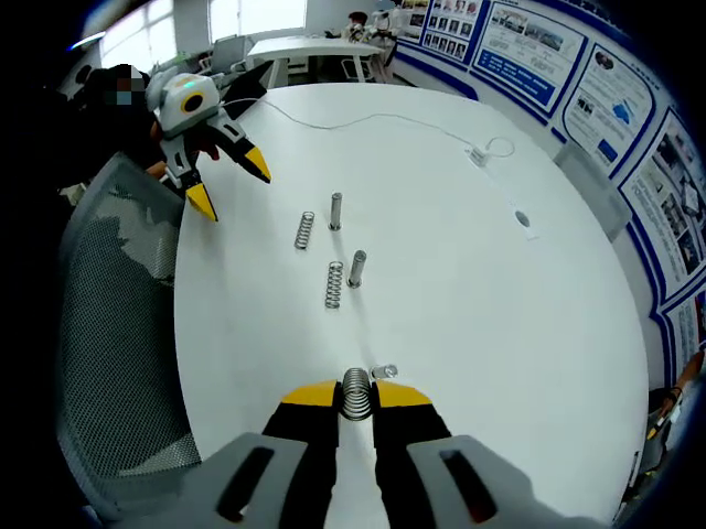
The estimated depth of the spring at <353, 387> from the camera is 4.3 inches.
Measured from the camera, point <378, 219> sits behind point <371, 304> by 2.3 inches.
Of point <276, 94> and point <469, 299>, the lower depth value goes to point <469, 299>.
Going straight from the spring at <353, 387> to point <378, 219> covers 9.6 inches.
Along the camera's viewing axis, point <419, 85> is 101.4 inches out.
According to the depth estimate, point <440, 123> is 20.2 inches from the camera.
